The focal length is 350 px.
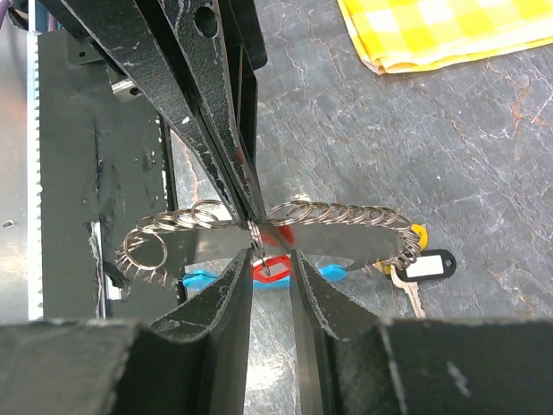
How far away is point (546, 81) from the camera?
29.5 cm

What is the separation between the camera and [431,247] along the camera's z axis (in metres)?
0.271

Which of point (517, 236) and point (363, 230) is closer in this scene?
point (363, 230)

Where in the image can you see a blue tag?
(202,280)

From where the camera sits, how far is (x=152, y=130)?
31.8 cm

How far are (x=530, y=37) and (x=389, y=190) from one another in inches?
7.31

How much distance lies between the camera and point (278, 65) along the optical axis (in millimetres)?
323

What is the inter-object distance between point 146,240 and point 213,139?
67 mm

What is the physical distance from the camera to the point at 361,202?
0.284 meters

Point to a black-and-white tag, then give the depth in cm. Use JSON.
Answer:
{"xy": [427, 265], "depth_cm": 26.3}

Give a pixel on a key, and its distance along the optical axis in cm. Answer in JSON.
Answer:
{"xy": [405, 287], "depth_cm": 25.8}

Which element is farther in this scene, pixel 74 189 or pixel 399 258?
pixel 74 189

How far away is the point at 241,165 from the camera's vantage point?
0.458 feet

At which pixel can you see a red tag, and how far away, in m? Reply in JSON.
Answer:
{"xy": [273, 266], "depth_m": 0.182}

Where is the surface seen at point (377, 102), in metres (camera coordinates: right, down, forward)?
(0.088, -0.092, 0.305)

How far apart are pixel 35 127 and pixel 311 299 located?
34.8 cm

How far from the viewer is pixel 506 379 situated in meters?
0.031

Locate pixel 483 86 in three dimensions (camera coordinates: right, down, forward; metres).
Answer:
(0.179, -0.105, 0.299)

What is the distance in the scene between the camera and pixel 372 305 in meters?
0.264

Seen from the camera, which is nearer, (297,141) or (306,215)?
(306,215)

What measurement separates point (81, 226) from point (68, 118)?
0.108 meters

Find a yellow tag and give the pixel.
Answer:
(422,234)
